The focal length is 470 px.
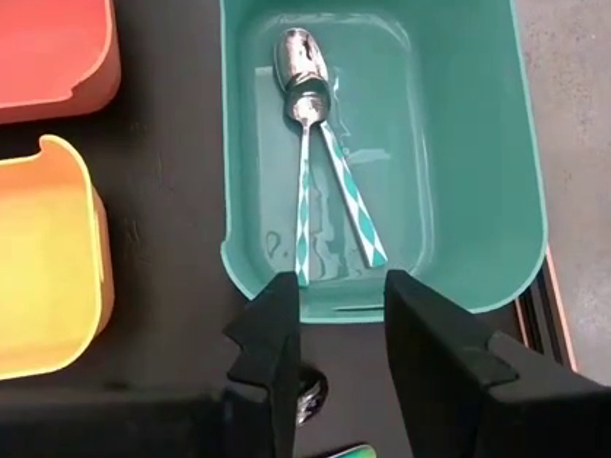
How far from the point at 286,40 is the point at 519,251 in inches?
9.63

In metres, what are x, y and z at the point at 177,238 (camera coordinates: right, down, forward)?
(-0.100, 0.007, 0.368)

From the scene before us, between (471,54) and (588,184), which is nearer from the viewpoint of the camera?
(471,54)

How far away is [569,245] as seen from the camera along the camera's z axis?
129.6cm

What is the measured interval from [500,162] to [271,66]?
201mm

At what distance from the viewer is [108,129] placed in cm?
37.6

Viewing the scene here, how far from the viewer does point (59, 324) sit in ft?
1.12

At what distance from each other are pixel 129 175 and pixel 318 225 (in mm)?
155

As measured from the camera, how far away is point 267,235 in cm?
37.3

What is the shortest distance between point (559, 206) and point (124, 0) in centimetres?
125.0

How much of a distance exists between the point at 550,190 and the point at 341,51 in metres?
1.11

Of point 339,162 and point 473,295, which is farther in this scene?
point 339,162

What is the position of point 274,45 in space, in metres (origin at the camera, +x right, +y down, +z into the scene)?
(-0.026, -0.155, 0.400)

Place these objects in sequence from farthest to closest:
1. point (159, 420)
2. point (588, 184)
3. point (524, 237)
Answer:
point (588, 184), point (524, 237), point (159, 420)

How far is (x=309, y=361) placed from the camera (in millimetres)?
365

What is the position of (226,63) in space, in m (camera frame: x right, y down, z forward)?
(-0.053, -0.112, 0.318)

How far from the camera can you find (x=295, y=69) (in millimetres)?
385

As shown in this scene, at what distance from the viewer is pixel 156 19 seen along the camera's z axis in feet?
1.30

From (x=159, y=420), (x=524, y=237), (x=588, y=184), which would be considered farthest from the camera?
(x=588, y=184)

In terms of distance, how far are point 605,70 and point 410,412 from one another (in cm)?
164.8

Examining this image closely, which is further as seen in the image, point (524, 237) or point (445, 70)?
point (445, 70)

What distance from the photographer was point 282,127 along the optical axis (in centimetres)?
39.1

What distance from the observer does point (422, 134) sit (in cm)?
40.3
